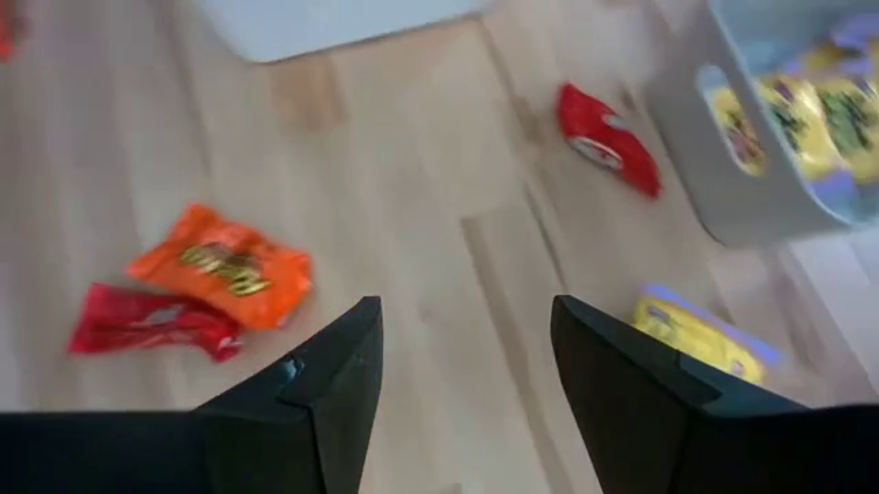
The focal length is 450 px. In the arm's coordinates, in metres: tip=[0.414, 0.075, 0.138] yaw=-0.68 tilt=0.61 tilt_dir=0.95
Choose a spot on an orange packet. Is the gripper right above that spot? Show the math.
Orange packet: at (214, 262)
Spot straight below the gripper: (468, 342)
Gap right in the image ≈ -0.131 m
Gap up in the image ≈ 0.039 m
Image right, in the arm's axes = (cos(yaw), sin(yaw)) = (cos(-0.68), sin(-0.68)) = (0.778, -0.629)
Image up, in the arm's axes = (-sin(yaw), cos(yaw)) = (0.629, 0.778)
Move = gap right × image right + gap up × image up = -0.131 × (0.778, -0.629) + 0.039 × (0.629, 0.778) = (-0.077, 0.113) m
New position = tip + move = (0.414, 0.075) + (-0.077, 0.113) = (0.337, 0.188) m
Distance to move = √((-0.077)² + 0.113²) = 0.137 m
Lined up (within 0.02 m)? 0.137 ≥ 0.02, so no
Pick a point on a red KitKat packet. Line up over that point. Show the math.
Red KitKat packet: at (132, 320)
Spot straight below the gripper: (468, 342)
Gap right in the image ≈ -0.172 m
Gap up in the image ≈ 0.010 m
Image right, in the arm's axes = (cos(yaw), sin(yaw)) = (cos(-0.68), sin(-0.68)) = (0.778, -0.629)
Image up, in the arm's axes = (-sin(yaw), cos(yaw)) = (0.629, 0.778)
Move = gap right × image right + gap up × image up = -0.172 × (0.778, -0.629) + 0.010 × (0.629, 0.778) = (-0.128, 0.116) m
New position = tip + move = (0.414, 0.075) + (-0.128, 0.116) = (0.286, 0.191) m
Distance to move = √((-0.128)² + 0.116²) = 0.173 m
Lined up already (within 0.02 m)? 0.173 ≥ 0.02, so no
